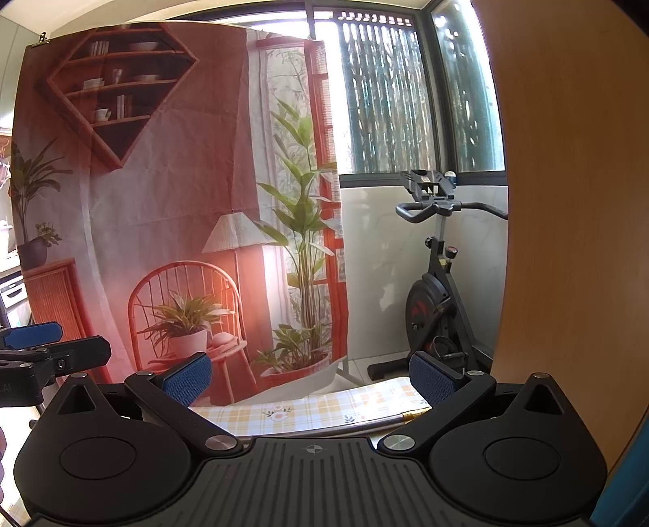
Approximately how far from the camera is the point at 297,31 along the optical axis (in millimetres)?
1330

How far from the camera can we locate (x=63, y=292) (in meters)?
0.69

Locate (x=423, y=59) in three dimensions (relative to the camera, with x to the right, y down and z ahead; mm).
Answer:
(711, -1401, 1417)

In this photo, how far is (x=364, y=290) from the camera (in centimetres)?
162.1

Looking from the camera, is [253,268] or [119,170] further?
[253,268]

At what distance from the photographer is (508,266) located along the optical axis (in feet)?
1.29

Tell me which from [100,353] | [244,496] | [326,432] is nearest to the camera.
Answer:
[244,496]

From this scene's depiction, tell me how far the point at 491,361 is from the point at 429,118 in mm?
1438

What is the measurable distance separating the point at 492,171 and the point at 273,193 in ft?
3.55

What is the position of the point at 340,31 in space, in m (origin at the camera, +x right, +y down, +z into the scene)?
(0.185, -1.559, 1.386)

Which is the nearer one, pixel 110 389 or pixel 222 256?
pixel 110 389

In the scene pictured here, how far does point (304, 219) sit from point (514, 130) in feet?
2.94

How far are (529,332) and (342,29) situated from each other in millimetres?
1945

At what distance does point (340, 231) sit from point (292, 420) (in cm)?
84.1

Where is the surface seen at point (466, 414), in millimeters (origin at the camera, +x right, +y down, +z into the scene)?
(41, 34, 66)

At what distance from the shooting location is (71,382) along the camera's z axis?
0.226 ft

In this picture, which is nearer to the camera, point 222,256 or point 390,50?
point 222,256

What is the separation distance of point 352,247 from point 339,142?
2.036ft

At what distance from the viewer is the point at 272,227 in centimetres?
107.8

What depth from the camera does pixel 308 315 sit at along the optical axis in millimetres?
1244

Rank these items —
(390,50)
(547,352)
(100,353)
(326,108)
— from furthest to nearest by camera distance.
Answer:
(390,50)
(326,108)
(547,352)
(100,353)

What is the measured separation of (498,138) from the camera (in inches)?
45.69

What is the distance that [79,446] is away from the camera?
4.5 centimetres
